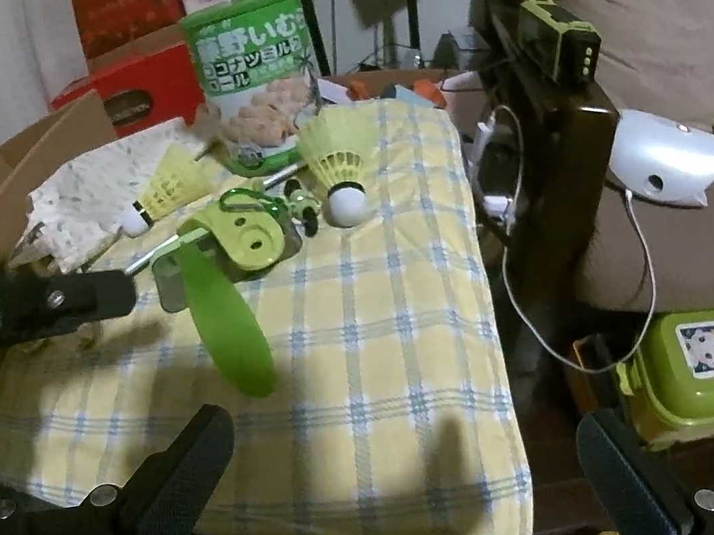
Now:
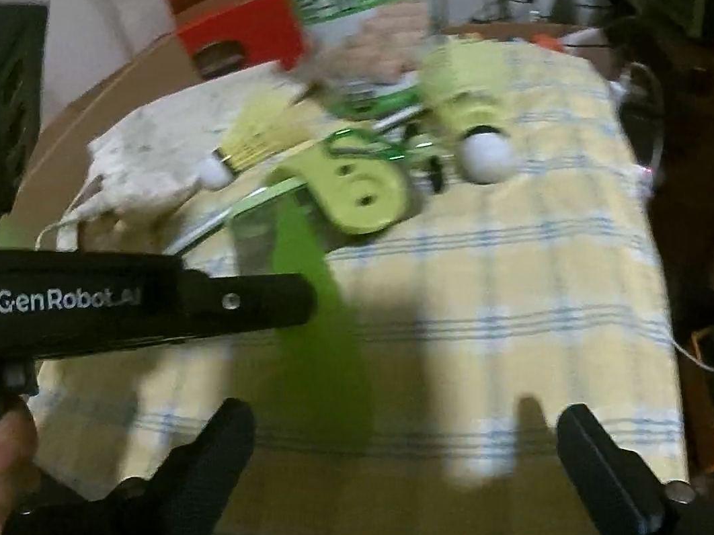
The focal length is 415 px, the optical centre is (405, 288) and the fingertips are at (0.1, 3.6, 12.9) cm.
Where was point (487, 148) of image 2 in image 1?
[347, 200]
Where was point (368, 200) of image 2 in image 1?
[257, 245]
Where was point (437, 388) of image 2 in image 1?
[310, 378]
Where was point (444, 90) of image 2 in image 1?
[318, 151]
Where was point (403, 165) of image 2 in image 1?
[284, 215]
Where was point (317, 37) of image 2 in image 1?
[219, 106]
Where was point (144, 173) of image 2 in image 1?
[76, 222]
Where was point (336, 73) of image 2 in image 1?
[232, 137]
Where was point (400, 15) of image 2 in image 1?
[285, 89]
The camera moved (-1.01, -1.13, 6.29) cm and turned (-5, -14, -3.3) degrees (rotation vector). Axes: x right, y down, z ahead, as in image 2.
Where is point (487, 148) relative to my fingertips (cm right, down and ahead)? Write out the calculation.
Same point in image 1: (347, 200)
Lens distortion: too large to triangulate
Estimated depth ≈ 19.6 cm
Right of the camera ≈ 4.1 cm
Down from the camera ≈ -7.0 cm
Offset = (right, down, depth) - fingertips = (4.1, -7.0, 19.6) - (0.1, 3.6, 12.9) = (4.0, -10.6, 6.7) cm
Is that point where the fingertips would close? no
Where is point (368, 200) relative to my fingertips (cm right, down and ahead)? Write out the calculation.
Same point in image 1: (257, 245)
Lens distortion: small
With the camera's turn undone = (257, 245) rotated by (5, 14, 3.3) degrees = (366, 206)
Parallax in y = 206 - 200 = 6 px, too small to triangulate
Estimated depth ≈ 18.6 cm
Right of the camera = (x - centre x) × depth / focal length = (368 - 405) × 18.6 / 415 = -1.7 cm
Down from the camera = (y - centre y) × depth / focal length = (200 - 288) × 18.6 / 415 = -3.9 cm
Offset = (right, down, depth) - fingertips = (-1.7, -3.9, 18.6) - (0.1, 3.6, 12.9) = (-1.8, -7.5, 5.7) cm
Is that point where the fingertips would close? no
